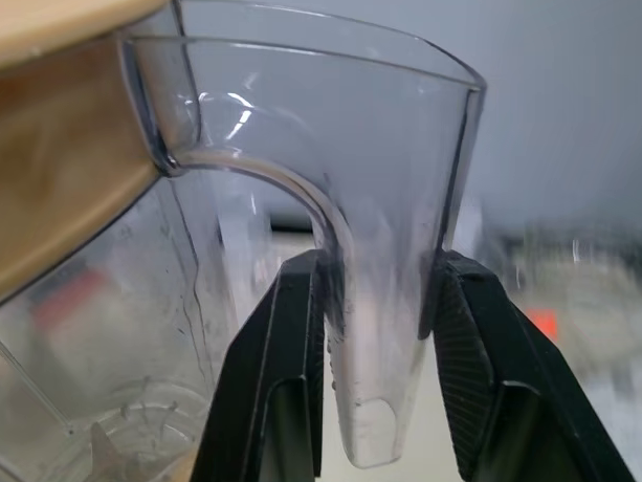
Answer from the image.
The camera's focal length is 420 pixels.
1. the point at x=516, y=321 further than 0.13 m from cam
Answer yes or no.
No
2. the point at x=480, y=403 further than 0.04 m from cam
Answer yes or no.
Yes
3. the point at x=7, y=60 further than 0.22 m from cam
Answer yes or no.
No
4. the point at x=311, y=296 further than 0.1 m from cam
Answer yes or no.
No
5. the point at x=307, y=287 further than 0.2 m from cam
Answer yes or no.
No
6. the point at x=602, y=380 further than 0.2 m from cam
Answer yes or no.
Yes
